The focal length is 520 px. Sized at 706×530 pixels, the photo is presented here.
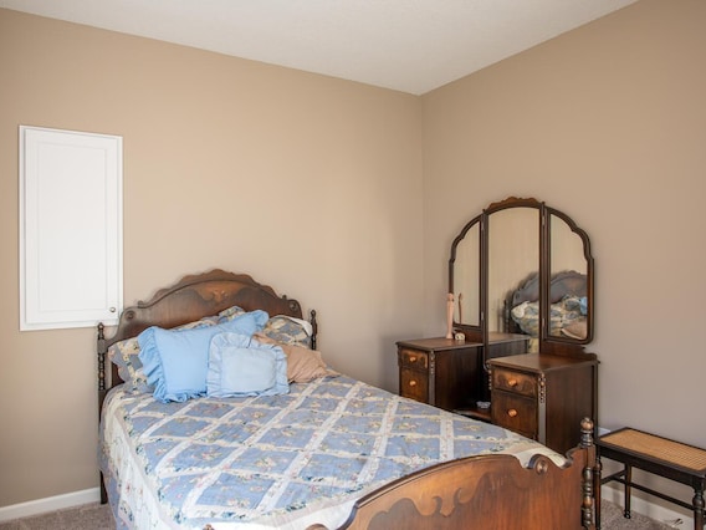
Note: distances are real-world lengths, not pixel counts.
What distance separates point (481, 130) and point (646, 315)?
1745 millimetres

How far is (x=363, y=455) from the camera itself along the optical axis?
1930 millimetres

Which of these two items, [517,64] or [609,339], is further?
[517,64]

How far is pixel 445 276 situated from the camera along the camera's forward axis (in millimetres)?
4187

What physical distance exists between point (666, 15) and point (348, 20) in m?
1.69

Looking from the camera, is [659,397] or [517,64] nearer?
[659,397]

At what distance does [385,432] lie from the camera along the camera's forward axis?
2207 mm

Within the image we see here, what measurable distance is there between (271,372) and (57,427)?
131cm

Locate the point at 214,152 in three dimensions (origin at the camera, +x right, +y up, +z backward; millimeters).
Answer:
(-925, 751, -3518)

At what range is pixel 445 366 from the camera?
3578 mm

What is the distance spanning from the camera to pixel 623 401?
9.48 ft

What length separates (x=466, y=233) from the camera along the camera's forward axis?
3.90 meters

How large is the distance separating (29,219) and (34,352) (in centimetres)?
75

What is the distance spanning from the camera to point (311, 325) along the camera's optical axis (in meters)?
3.75

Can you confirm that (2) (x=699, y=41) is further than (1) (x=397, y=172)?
No

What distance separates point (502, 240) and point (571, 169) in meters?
0.65

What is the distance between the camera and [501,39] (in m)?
3.29

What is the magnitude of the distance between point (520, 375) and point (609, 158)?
1326mm

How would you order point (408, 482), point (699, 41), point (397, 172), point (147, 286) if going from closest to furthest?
point (408, 482) → point (699, 41) → point (147, 286) → point (397, 172)

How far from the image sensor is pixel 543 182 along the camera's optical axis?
334 centimetres

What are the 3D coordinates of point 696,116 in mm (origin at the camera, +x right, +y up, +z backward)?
(1699, 734, -2564)

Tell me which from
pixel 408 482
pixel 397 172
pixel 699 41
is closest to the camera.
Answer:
pixel 408 482

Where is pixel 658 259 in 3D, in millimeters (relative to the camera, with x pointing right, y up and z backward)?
(1605, 29, -2731)
